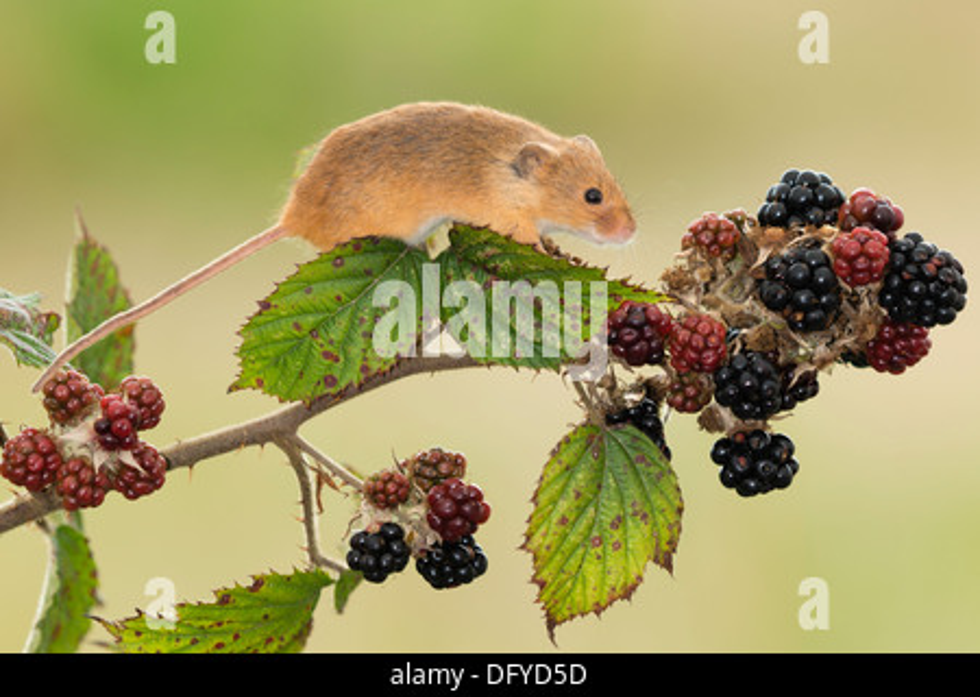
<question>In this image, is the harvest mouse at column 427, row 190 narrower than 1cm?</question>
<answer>no</answer>
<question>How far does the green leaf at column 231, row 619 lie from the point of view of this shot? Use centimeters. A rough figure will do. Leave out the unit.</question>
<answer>30</answer>
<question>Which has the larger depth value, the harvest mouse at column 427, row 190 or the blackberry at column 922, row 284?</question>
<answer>harvest mouse</answer>
